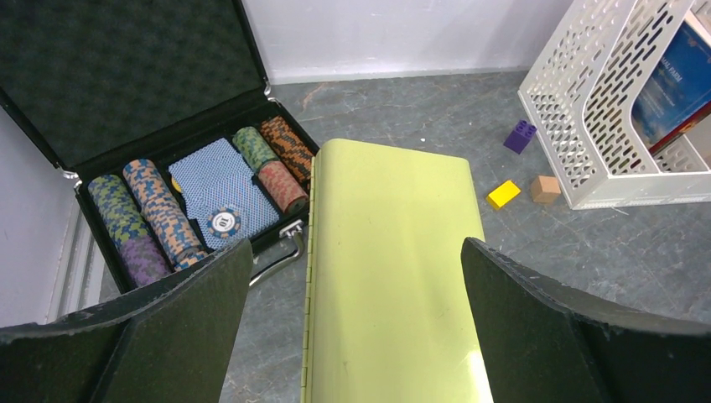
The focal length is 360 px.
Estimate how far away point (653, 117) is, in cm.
51.8
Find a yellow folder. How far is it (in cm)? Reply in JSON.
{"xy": [393, 353], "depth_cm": 24.7}
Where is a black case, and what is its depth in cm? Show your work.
Pixel: (134, 81)
Edges: (46, 157), (249, 26)
Size in pixels = sqrt((249 - 46)^2 + (157 - 26)^2) = 242 px
True size: about 30.8 cm
Distance from the camera = focal length * true size / size in pixels = 360 * 30.8 / 242 = 45.8 cm
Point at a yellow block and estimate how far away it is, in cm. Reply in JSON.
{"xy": [507, 191], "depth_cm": 55.0}
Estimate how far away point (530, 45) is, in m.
0.706
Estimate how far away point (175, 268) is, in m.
0.420
